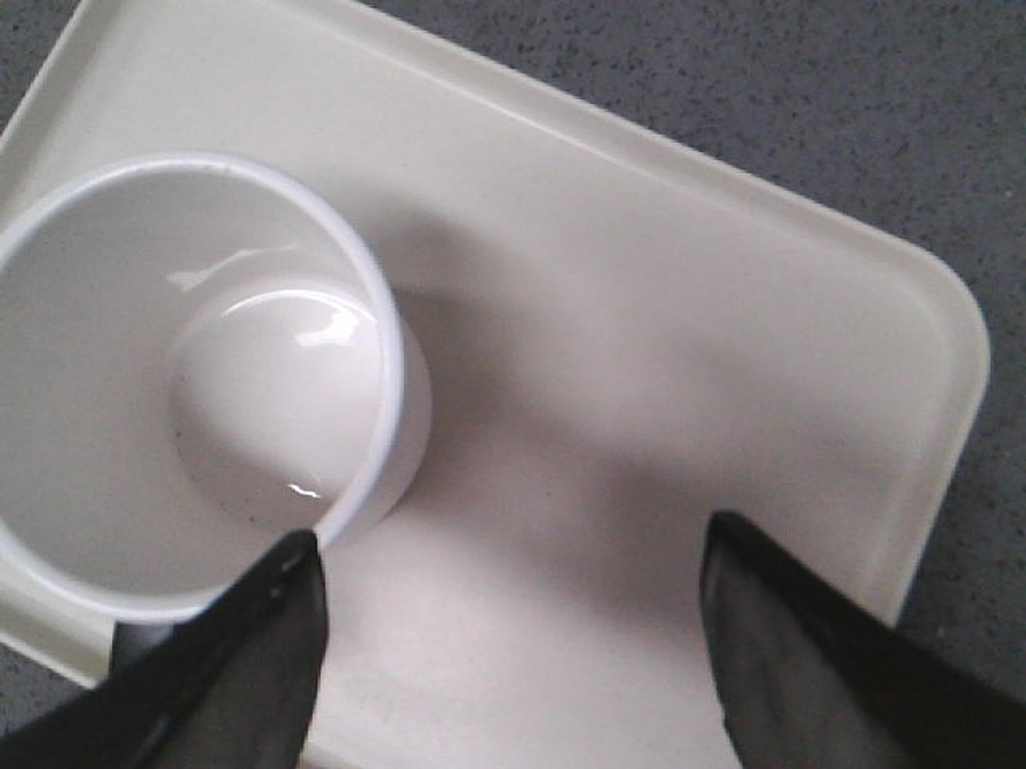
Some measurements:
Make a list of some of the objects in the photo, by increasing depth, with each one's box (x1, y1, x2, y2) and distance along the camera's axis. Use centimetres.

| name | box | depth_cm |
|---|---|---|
| white bowl | [0, 152, 430, 622] | 24.8 |
| beige plastic tray | [0, 0, 988, 769] | 24.8 |

